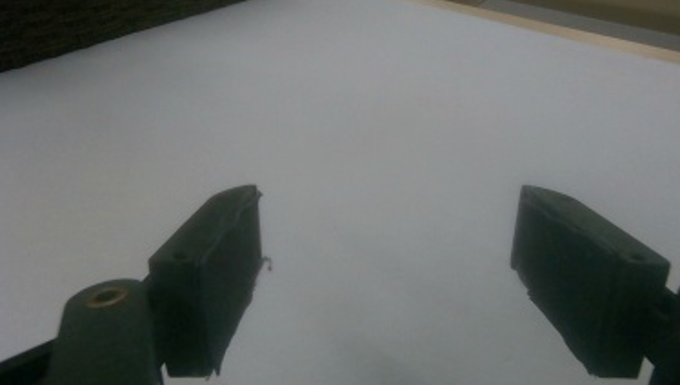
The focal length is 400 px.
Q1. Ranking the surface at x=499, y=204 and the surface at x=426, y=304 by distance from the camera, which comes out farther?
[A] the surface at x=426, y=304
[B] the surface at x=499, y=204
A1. [B]

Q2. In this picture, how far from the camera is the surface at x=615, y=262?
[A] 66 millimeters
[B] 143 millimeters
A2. [A]

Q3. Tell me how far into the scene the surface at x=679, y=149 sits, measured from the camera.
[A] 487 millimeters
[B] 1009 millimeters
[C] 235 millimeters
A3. [C]

